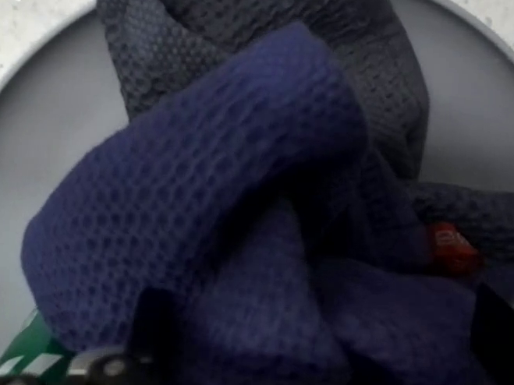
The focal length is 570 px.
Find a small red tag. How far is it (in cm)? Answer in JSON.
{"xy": [453, 249], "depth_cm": 20.5}
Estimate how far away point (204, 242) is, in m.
0.134
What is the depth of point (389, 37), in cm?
20.5
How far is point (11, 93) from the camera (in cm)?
20.7
